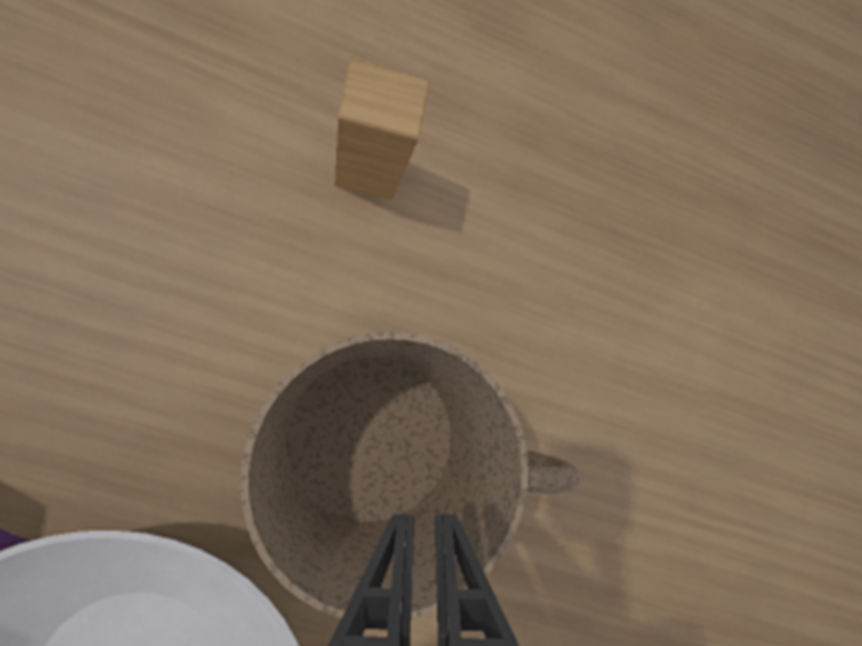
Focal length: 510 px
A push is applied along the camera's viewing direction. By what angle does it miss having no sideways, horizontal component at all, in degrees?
12 degrees.
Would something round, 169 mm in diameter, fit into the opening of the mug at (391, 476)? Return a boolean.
False
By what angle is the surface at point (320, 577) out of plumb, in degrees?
5 degrees.
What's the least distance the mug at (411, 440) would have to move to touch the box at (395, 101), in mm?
72 mm.
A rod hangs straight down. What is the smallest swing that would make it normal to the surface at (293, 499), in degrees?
85 degrees.
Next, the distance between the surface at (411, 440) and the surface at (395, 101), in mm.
153 mm.
